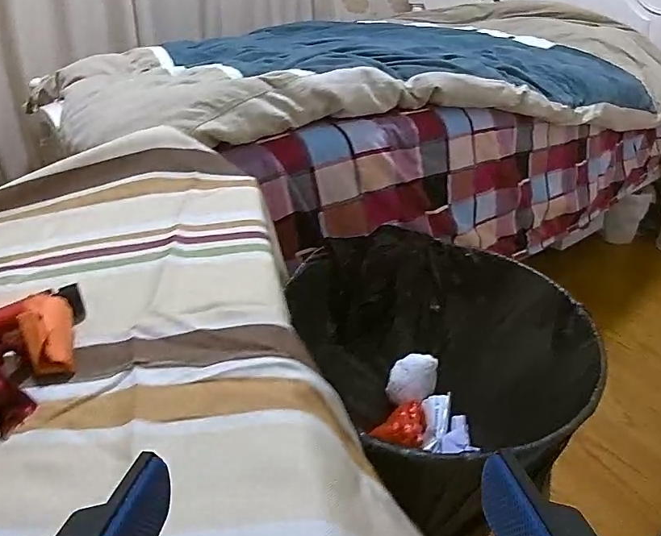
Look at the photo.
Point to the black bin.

(554, 326)

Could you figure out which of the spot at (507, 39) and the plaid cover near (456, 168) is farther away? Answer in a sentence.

The more distant is the spot at (507, 39).

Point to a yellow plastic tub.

I can't answer that: there isn't a yellow plastic tub in the photo.

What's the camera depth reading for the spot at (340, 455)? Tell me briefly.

Roughly 21.7 centimetres from the viewpoint.

